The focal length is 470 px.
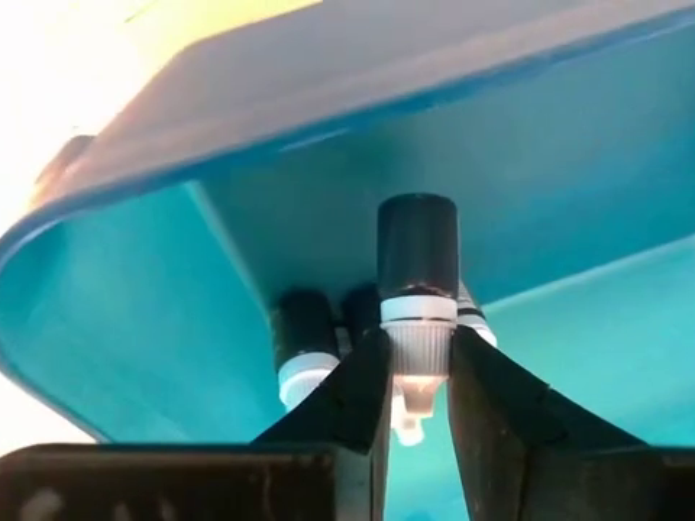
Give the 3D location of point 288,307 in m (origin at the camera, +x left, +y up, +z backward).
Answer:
(0.017, -0.014, -0.140)

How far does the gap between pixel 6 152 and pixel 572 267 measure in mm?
167

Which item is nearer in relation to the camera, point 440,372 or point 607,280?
point 440,372

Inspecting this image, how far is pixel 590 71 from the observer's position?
0.12 metres

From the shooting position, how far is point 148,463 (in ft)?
0.12

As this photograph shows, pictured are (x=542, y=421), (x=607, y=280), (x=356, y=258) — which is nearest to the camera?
(x=542, y=421)

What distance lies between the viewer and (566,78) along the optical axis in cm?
11.6

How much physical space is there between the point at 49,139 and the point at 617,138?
0.473 ft

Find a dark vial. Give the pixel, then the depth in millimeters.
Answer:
(419,249), 107 millimeters

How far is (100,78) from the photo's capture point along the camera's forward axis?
0.316ft

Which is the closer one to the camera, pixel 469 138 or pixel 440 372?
pixel 440 372

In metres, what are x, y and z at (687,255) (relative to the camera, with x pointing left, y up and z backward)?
(-0.126, 0.002, -0.166)

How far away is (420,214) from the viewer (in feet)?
0.36

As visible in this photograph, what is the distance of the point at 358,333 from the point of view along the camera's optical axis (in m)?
0.14

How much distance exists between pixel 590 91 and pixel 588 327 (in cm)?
8.1

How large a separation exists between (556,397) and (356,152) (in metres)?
0.07

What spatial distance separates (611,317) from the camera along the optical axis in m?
0.16

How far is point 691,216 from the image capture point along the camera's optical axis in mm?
159
